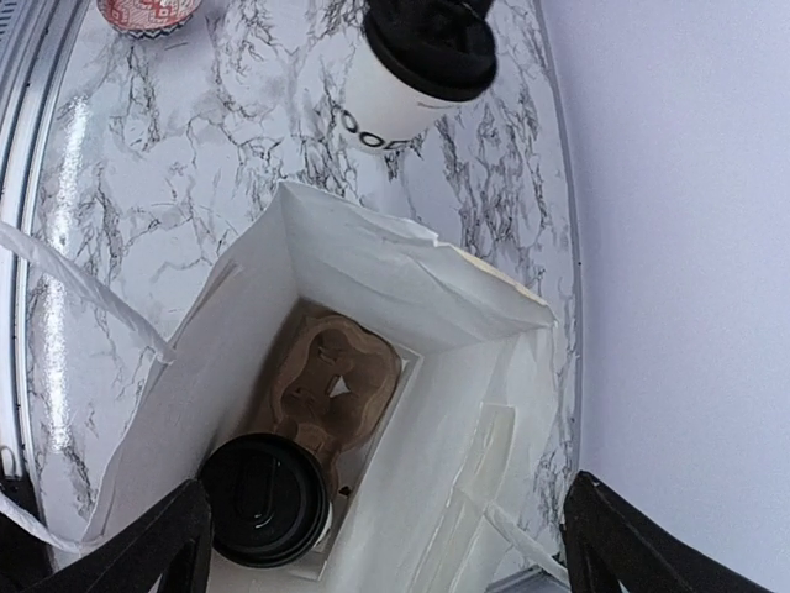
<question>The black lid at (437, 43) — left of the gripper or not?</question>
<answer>no</answer>
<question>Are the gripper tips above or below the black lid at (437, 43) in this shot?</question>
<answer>below</answer>
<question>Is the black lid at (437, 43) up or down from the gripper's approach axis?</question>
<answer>up</answer>
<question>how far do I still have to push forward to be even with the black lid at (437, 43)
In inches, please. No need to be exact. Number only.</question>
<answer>7</answer>
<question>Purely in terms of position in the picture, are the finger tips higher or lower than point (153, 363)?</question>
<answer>lower</answer>
